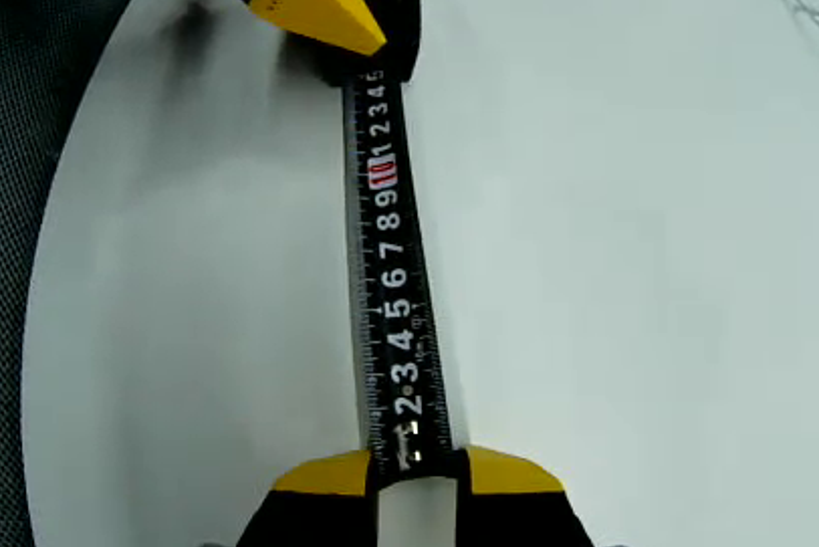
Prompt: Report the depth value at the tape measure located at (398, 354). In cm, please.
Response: 11.7

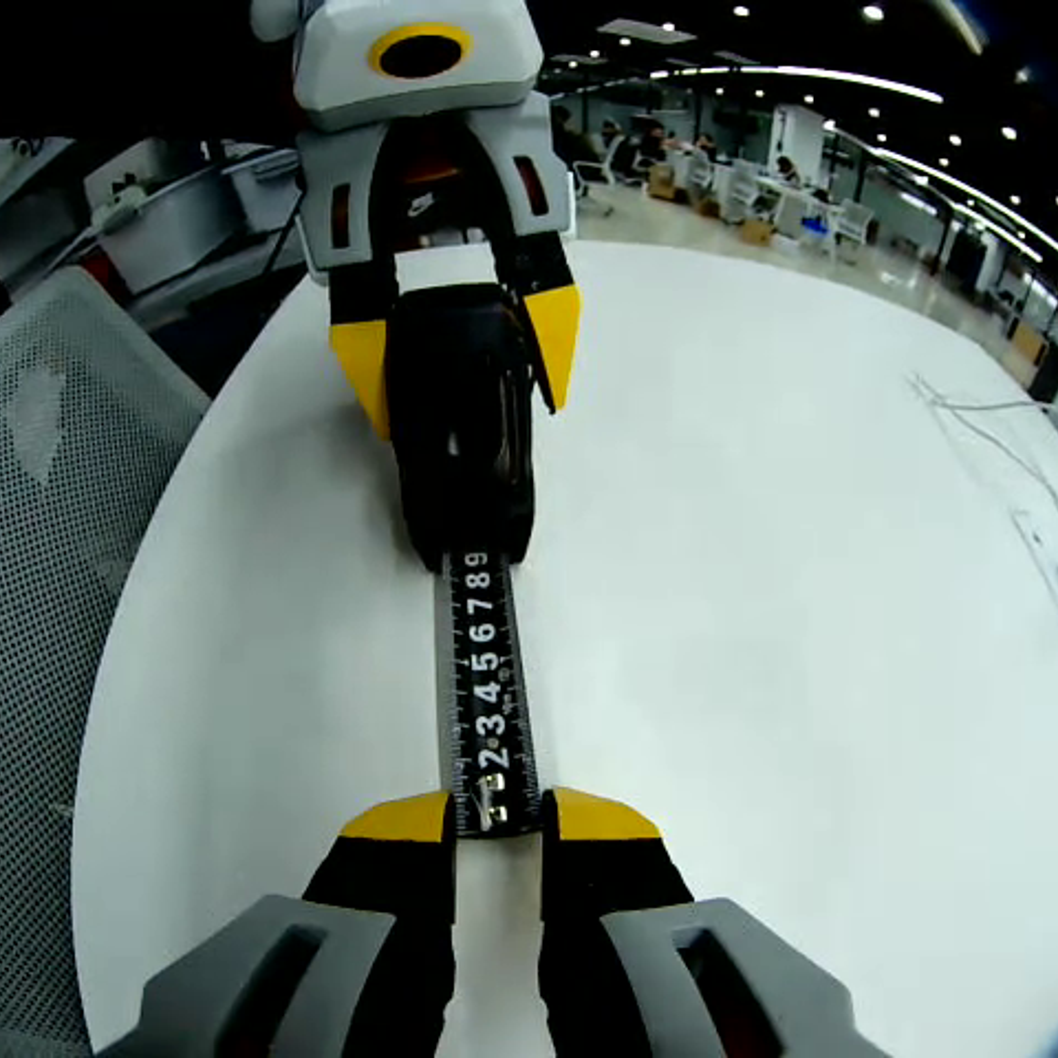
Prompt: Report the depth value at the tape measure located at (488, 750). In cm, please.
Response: 12.0

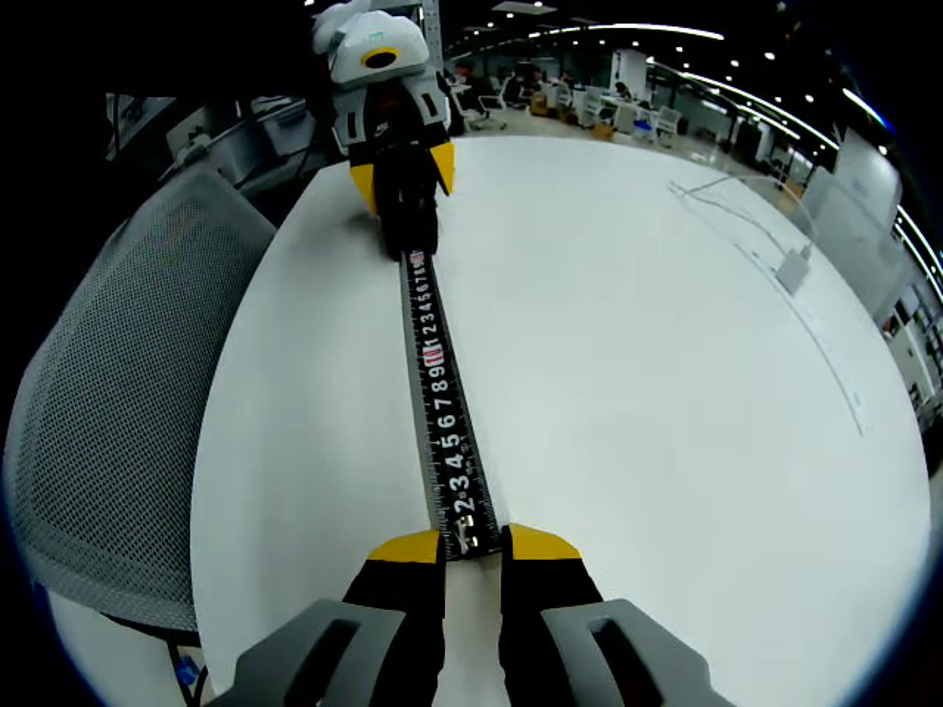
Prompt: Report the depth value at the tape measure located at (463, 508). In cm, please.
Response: 11.9

